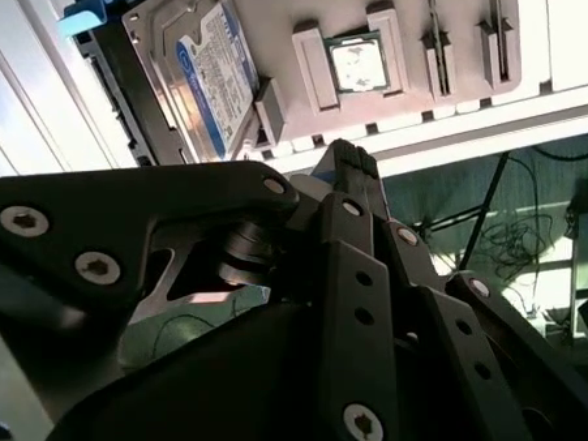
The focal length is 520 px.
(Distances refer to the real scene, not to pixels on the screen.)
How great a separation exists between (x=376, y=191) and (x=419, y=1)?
0.213 metres

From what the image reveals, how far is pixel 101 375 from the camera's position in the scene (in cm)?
7.4

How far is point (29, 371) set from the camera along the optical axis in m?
0.070

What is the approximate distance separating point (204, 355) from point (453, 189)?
1342 millimetres

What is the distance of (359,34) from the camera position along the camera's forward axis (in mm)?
320

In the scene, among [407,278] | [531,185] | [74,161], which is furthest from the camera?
[531,185]

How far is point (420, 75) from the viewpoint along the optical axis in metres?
0.330

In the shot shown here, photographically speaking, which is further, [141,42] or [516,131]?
[516,131]

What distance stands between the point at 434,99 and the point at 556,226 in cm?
123.6

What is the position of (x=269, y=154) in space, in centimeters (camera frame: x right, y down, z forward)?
(-1.8, -5.0, 39.0)

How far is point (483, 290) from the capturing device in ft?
0.389

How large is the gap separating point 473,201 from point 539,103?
1.060 metres

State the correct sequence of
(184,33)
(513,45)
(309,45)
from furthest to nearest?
(309,45) > (513,45) > (184,33)

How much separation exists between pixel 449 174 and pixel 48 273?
1328 millimetres

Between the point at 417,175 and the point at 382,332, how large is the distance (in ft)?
4.227

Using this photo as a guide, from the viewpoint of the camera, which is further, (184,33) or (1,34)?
(1,34)

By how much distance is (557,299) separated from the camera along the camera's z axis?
152.8cm

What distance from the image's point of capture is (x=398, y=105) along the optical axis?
0.345m

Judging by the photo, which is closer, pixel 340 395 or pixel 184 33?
pixel 340 395

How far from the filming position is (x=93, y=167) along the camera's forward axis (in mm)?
409

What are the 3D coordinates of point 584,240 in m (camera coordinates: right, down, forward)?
(0.765, 0.053, 1.324)

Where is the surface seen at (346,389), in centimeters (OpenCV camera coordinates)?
(0.7, 2.3, 7.0)

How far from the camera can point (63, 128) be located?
15.38 inches
